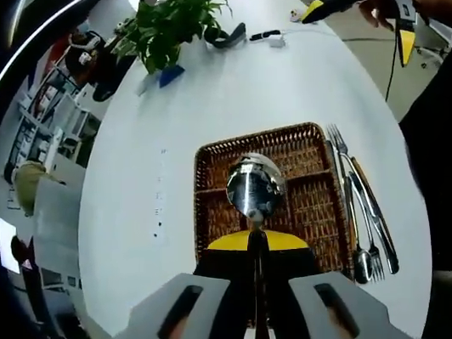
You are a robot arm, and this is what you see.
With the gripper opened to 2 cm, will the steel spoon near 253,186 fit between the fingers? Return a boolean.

False

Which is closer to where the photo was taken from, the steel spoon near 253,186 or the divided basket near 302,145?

The steel spoon.

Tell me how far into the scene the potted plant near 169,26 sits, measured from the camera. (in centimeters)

38.6 cm.

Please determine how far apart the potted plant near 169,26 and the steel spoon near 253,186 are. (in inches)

21.0 in.

